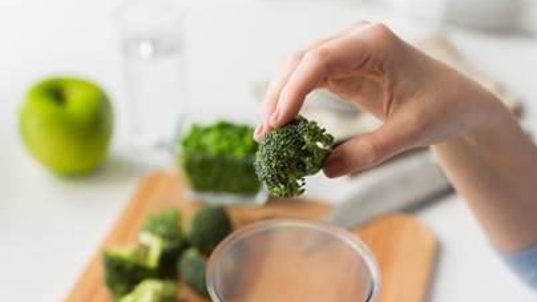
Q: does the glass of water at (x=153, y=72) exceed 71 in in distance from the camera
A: no
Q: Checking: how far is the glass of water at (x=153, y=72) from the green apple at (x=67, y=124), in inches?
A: 4.4 in
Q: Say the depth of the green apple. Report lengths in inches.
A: 39.4 in
